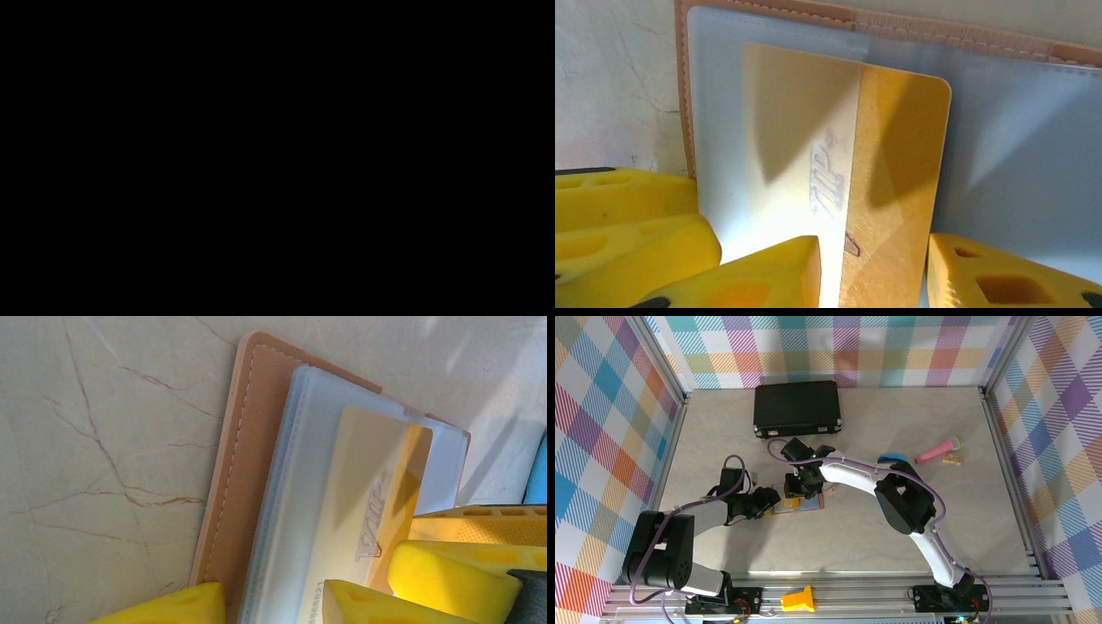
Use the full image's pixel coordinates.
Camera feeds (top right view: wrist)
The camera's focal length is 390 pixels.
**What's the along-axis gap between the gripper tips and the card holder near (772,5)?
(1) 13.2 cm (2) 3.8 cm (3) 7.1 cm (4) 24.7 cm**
2

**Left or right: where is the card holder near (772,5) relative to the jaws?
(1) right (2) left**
2

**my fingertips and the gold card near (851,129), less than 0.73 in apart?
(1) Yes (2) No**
2

